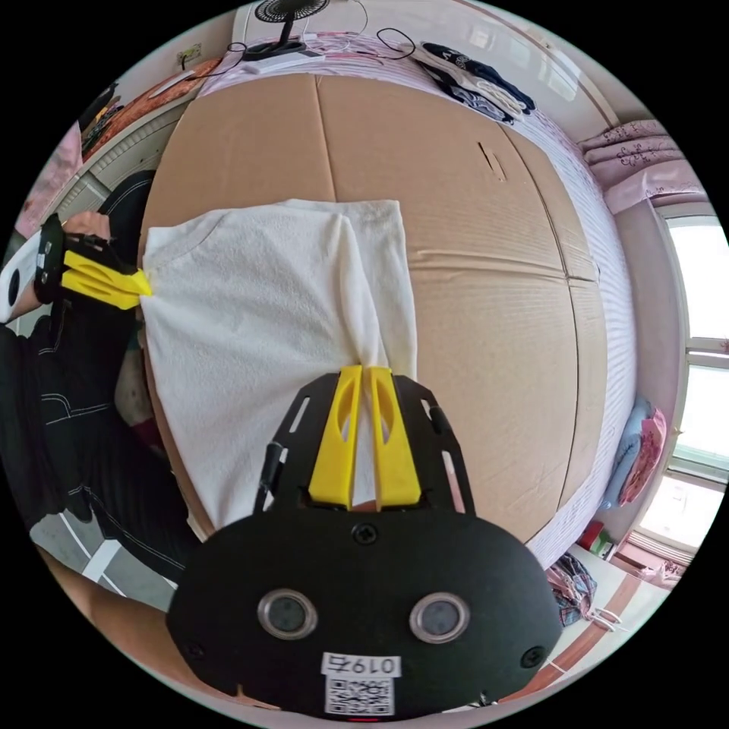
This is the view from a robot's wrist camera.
What's the camera depth reading for point (x=239, y=361)?
[A] 5.3 cm
[B] 8.3 cm
[C] 20.3 cm
[D] 13.0 cm
Answer:
C
Camera-to-point (x=490, y=379) range?
[A] 30.9 cm
[B] 16.1 cm
Answer:
A
Looking at this photo, what's the depth of point (x=225, y=374)?
[A] 33.4 cm
[B] 20.1 cm
Answer:
B
